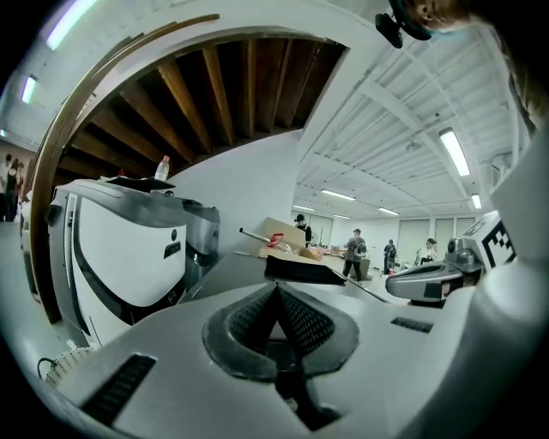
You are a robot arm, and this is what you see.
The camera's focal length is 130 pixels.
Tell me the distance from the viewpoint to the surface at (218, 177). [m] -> Roughly 1.49 m.
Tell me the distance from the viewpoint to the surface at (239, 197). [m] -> Roughly 1.57 m.
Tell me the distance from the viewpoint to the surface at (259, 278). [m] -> Roughly 0.43 m.
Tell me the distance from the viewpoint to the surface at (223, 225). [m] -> Roughly 1.53 m.
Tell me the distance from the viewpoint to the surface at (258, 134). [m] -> Roughly 1.52 m.
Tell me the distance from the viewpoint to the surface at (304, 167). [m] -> Roughly 2.91 m.
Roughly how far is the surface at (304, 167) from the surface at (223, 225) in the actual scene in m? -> Roughly 2.33 m.
